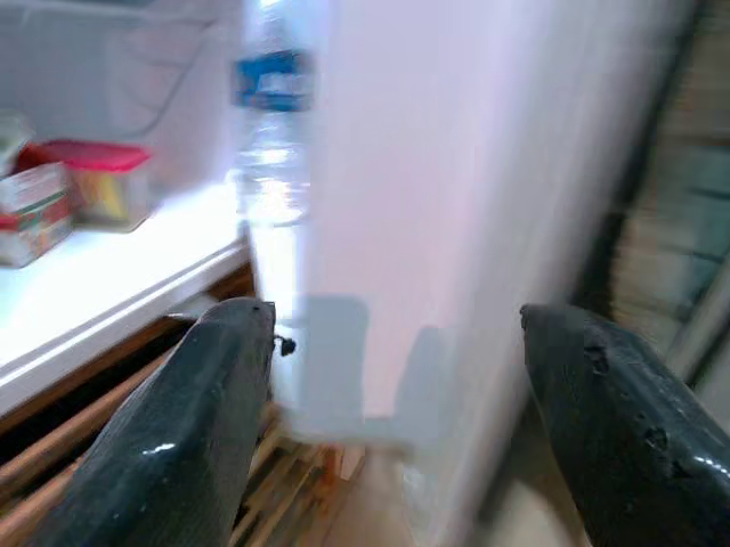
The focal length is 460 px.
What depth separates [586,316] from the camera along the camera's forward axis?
79 mm

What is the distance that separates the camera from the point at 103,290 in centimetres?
35.2

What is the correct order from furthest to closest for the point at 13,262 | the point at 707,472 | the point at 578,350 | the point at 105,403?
the point at 13,262 → the point at 105,403 → the point at 578,350 → the point at 707,472

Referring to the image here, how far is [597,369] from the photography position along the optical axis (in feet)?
0.231

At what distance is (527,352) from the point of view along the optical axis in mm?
97

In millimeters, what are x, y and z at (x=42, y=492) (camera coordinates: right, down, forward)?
(-180, 125, 257)

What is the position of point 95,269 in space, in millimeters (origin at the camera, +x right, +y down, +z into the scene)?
(-219, 0, 370)

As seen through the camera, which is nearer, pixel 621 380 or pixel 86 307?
pixel 621 380

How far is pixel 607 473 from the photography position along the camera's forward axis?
0.069 m

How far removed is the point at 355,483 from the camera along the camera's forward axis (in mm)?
933

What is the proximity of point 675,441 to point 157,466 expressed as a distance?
0.063 meters

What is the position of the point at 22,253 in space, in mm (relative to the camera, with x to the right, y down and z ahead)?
(-268, -12, 357)

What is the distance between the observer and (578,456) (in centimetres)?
7.6

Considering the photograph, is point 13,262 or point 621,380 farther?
point 13,262

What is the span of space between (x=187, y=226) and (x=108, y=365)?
167mm

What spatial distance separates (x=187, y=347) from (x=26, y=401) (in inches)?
11.17

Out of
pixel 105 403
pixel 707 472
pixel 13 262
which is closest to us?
pixel 707 472

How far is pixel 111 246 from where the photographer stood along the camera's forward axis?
0.401 m

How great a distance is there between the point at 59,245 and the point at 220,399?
40.7cm

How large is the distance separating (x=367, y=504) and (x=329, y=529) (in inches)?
3.50

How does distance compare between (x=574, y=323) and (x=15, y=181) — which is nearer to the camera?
(x=574, y=323)

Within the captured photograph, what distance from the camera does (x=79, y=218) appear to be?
16.24 inches

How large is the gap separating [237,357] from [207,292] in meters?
0.338
